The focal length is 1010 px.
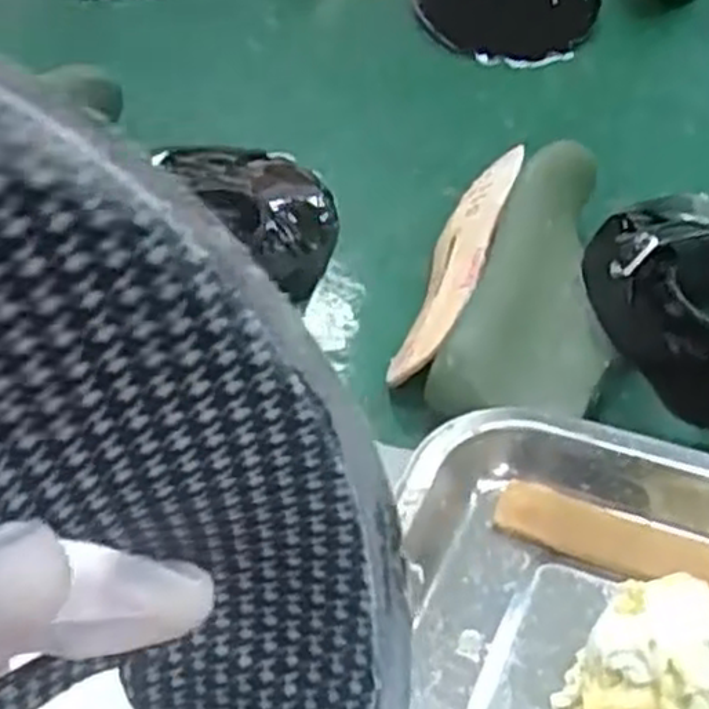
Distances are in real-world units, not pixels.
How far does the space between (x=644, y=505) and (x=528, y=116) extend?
0.369 metres

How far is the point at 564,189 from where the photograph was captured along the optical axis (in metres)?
0.503

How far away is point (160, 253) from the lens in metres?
0.118

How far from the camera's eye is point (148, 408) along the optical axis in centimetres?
13.4

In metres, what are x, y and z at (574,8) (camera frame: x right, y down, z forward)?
(0.167, -0.262, 0.745)

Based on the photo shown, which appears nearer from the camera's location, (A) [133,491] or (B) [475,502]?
(A) [133,491]

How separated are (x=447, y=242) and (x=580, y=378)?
0.122 meters

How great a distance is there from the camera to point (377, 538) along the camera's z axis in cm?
16.7

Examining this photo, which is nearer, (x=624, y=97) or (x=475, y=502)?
(x=475, y=502)

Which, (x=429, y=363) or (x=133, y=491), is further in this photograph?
(x=429, y=363)

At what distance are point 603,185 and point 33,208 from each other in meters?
0.544

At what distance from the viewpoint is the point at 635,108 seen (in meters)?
0.666

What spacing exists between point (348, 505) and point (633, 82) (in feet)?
1.976

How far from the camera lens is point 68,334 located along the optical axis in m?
0.119

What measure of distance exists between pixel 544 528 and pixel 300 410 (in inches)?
9.48

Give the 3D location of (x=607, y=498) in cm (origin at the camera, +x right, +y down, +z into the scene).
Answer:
(9.5, 5.4, 37.6)

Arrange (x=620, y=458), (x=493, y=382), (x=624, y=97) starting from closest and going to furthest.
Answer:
(x=620, y=458)
(x=493, y=382)
(x=624, y=97)

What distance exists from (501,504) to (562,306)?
132mm

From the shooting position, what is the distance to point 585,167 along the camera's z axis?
52.1 cm

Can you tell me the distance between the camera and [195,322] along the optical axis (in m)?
0.127

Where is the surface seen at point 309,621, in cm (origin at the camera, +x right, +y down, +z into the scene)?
(-0.8, 4.7, 18.2)

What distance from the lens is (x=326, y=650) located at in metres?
0.183

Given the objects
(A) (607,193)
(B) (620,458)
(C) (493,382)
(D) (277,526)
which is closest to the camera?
(D) (277,526)
